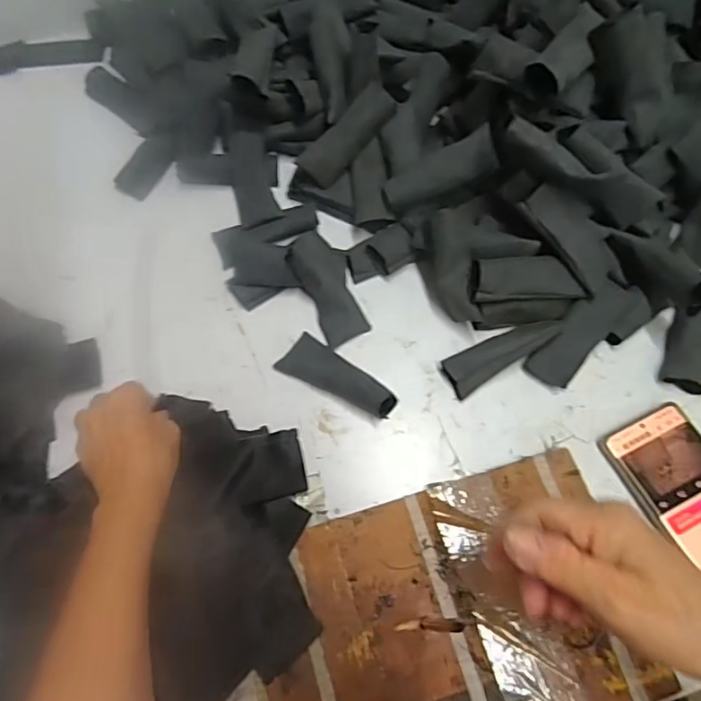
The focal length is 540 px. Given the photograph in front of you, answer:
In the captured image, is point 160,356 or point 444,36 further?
point 444,36

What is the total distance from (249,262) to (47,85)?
371mm

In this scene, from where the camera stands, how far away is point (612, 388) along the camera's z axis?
470mm

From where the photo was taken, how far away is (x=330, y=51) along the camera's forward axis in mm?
517

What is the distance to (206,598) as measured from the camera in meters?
0.384

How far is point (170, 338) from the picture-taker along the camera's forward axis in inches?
19.96

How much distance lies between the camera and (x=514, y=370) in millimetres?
479

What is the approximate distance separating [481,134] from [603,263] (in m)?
0.158

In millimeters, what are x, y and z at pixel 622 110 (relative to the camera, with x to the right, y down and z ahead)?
(229, -202, 458)

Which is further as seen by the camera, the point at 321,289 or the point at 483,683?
the point at 321,289

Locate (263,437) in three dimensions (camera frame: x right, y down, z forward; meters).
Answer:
(-0.072, 0.071, 0.449)

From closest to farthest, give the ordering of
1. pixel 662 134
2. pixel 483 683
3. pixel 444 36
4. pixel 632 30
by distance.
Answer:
pixel 483 683, pixel 632 30, pixel 662 134, pixel 444 36

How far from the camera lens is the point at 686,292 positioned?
423 mm

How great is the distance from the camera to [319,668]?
0.381m

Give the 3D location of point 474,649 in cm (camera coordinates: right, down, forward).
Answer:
(8.7, 21.0, 38.2)

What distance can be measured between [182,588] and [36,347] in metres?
0.260

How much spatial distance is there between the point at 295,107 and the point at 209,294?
205mm

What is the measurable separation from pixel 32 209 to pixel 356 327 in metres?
0.382

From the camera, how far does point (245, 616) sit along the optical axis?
0.384 meters

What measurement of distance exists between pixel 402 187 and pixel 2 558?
444mm

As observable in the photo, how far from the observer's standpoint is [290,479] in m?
0.436

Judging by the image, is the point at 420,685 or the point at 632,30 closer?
the point at 420,685

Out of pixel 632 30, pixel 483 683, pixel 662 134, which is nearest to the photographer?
pixel 483 683
